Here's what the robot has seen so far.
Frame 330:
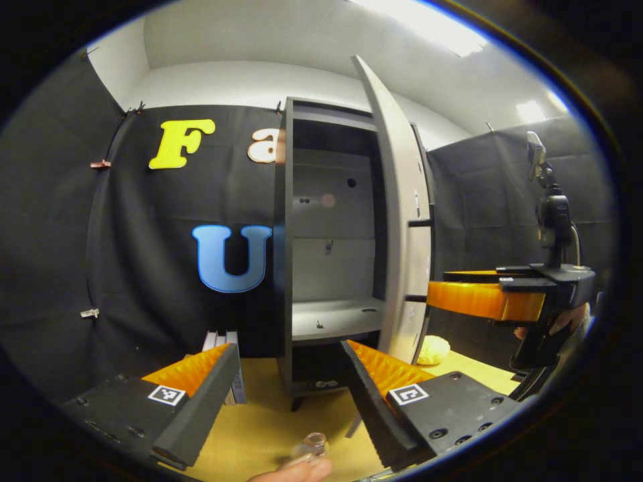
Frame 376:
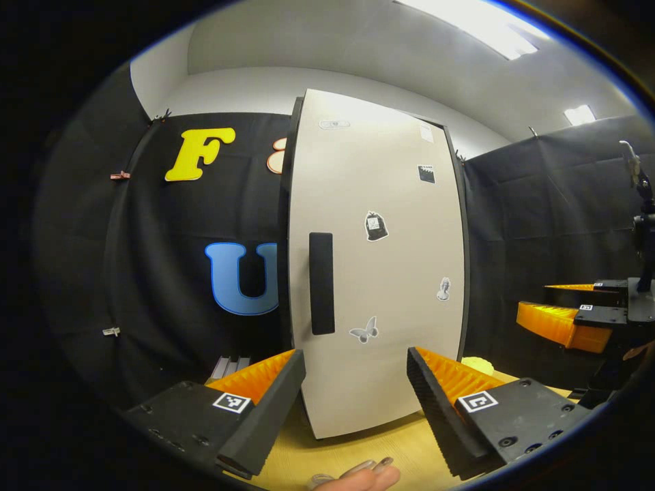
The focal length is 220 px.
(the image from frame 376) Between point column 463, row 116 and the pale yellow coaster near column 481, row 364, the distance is 202.9 cm.
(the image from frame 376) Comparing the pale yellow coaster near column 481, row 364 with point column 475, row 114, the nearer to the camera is the pale yellow coaster near column 481, row 364.
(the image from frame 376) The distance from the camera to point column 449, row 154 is 41.9 cm.
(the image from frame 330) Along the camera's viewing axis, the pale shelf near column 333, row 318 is 54.9 cm out.
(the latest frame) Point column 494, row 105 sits 103.9 cm from the camera.
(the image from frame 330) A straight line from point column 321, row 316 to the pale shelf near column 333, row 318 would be 3.2 cm long.
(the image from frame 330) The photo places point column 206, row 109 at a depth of 74.8 cm.
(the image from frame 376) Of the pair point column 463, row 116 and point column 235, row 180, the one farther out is point column 463, row 116.
